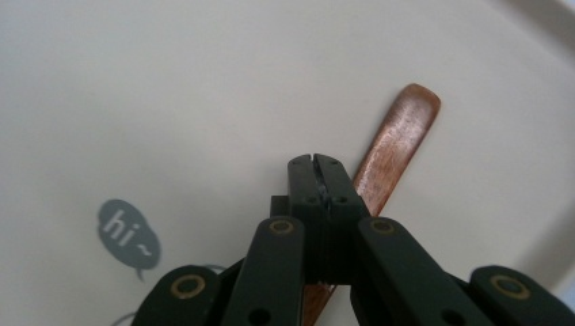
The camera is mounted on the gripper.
How far does the wooden spoon at (396, 146) lie from the point of view of this shot in centimeters? No need to be exact. Number only.
11
the depth at point (53, 257) in centimeters? No need to be exact. Number only.
11
Point (133, 152) closer than 6cm to the lens?
No.
From the camera, how far is point (49, 194) in centimeters? No need to be exact. Number only.
12
For the log: distance between the wooden spoon at (396, 146) and point (509, 306) in centimeters? No need to be exact. Number only.
7
